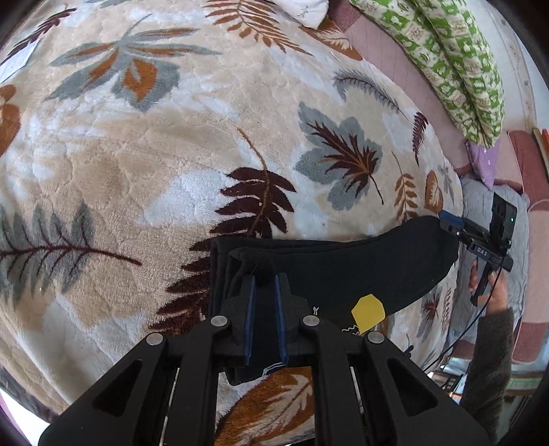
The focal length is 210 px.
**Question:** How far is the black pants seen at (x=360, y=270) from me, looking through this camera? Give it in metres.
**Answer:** Approximately 0.193 m.

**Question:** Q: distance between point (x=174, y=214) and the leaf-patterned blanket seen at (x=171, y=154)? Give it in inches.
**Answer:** Approximately 1.6 in.

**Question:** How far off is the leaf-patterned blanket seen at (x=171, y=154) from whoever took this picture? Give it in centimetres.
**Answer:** Approximately 12.7 cm.

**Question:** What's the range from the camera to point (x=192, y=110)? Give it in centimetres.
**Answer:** Approximately 13.6 cm.

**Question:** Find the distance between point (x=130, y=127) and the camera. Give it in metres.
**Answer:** Approximately 0.114 m.

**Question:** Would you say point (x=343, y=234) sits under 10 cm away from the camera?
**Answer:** No.

